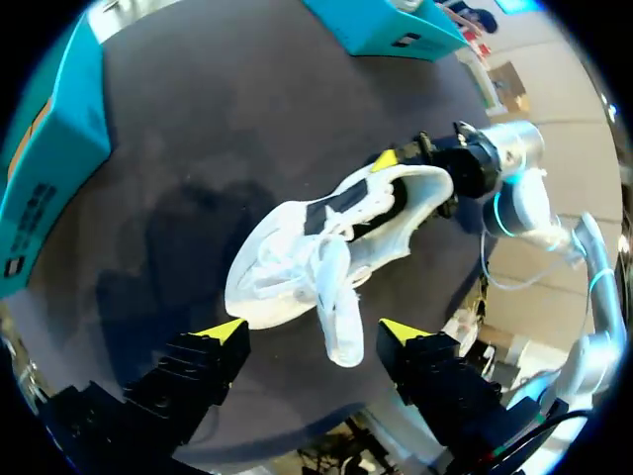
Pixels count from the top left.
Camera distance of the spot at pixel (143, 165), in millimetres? Roughly 178 millimetres.
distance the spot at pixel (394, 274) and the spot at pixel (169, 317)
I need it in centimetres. Approximately 34.6 centimetres.
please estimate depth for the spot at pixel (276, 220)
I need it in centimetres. I'd say 22.9 centimetres.
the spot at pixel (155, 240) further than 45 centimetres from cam No
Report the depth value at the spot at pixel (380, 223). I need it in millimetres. I'd say 267 millimetres.
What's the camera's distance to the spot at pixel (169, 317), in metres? About 0.208 metres.
